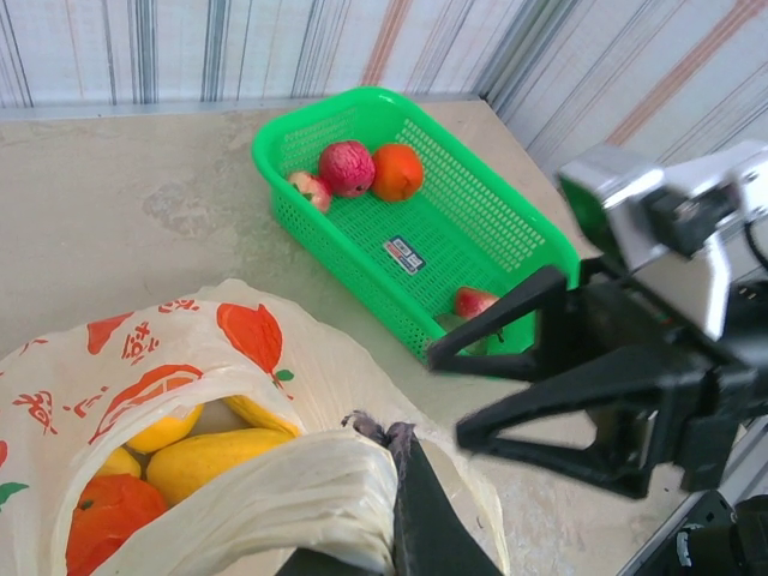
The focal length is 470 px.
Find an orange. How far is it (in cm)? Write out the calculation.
Location: (399, 179)
Edges: (397, 144), (397, 201)
Size in pixels = 201 - 144 = 57 px
Actual size ≈ 7.2 cm
Depth = focal length · actual size / size in pixels = 470 · 7.2 / 57 = 59.4 cm
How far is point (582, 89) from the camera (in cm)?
80.6
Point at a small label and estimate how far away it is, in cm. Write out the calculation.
Location: (399, 249)
Edges: (390, 240), (419, 269)
Size in pixels = √((419 - 390)² + (269 - 240)²) = 41 px
Actual size ≈ 5.4 cm
Depth = focal length · actual size / size in pixels = 470 · 5.4 / 41 = 61.9 cm
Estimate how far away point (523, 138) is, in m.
0.92
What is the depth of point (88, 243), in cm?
46.1
